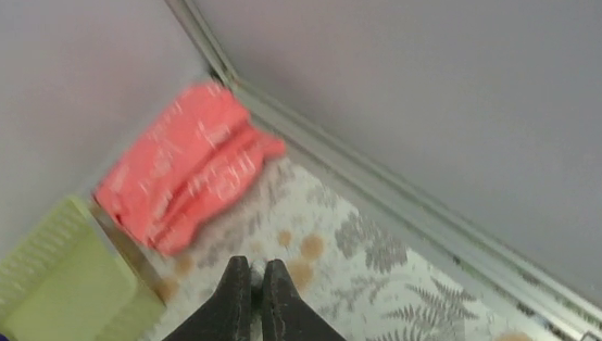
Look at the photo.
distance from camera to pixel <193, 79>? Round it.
Roughly 80 cm.
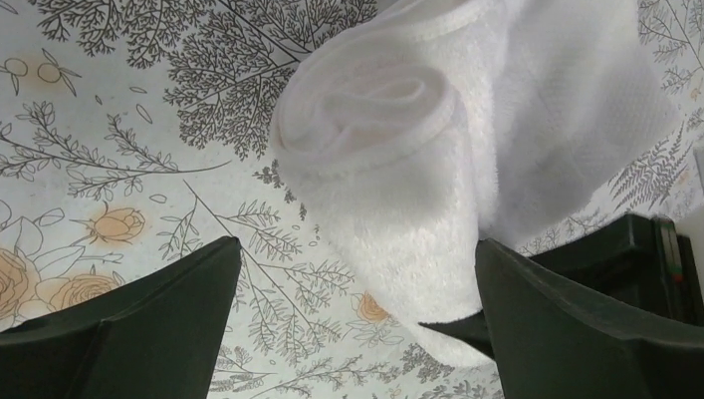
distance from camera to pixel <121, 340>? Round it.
Roughly 8 cm.
